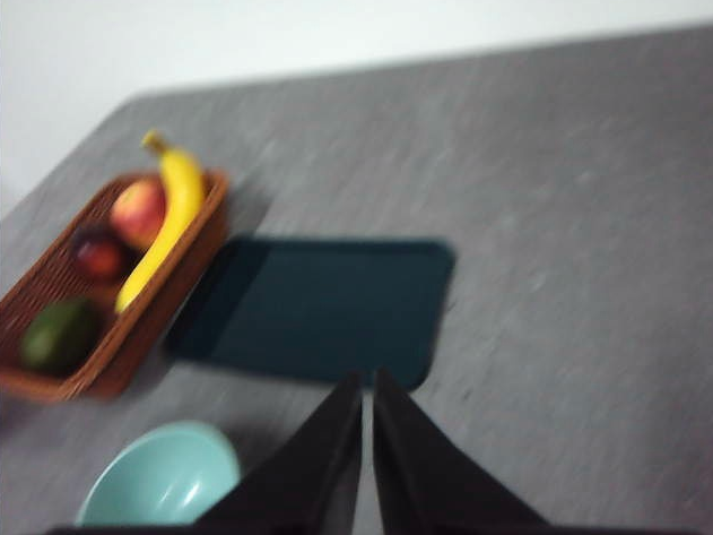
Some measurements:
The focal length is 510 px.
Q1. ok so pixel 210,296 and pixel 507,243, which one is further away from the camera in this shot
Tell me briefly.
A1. Farther: pixel 210,296

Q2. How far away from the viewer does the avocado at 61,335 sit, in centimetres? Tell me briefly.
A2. 49.4 cm, roughly.

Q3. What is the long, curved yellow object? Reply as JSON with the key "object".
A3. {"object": "banana"}

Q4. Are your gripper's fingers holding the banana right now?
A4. No, the banana is away from your gripper's fingers.

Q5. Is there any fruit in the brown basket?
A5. Yes, there is.

